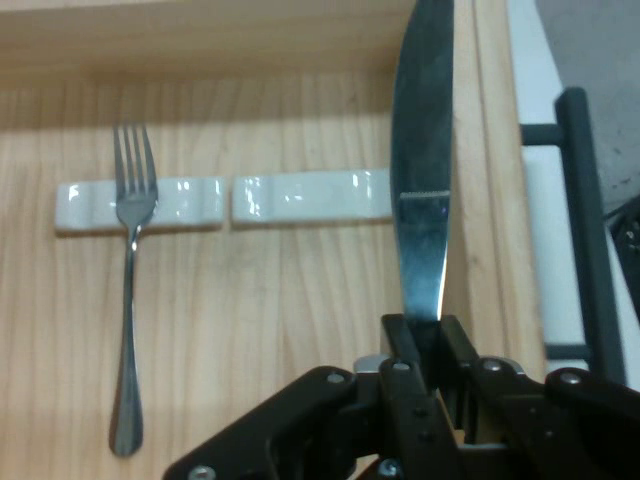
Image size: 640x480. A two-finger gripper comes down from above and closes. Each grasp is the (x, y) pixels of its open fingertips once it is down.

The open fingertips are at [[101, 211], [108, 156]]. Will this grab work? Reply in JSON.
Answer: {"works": false, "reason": "too_narrow"}

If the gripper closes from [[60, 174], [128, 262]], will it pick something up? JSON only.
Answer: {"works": true}

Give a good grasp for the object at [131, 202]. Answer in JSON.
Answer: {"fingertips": [[105, 247], [118, 123]]}

